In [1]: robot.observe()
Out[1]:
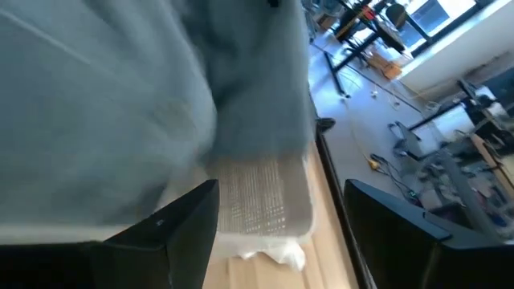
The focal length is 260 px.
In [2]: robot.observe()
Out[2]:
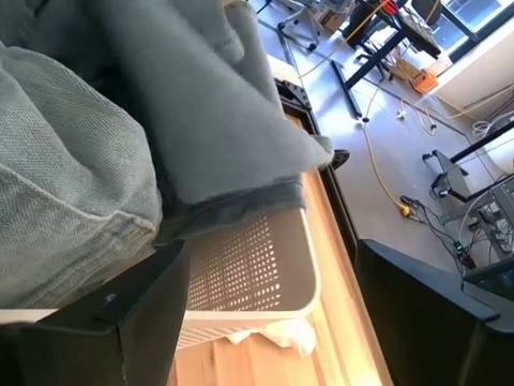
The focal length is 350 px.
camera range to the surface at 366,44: 359.5 centimeters
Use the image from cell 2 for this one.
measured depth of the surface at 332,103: 305.1 centimeters
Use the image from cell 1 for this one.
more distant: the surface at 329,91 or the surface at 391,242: the surface at 329,91
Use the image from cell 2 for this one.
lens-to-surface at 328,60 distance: 350.2 centimeters
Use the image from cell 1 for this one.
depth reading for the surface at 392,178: 287.3 centimeters
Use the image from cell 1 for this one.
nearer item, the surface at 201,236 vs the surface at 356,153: the surface at 201,236
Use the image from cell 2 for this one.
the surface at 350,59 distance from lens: 374.1 centimeters
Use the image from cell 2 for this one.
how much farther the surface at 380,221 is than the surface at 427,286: 239.4 centimeters
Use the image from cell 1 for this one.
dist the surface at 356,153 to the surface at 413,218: 273.7 centimeters
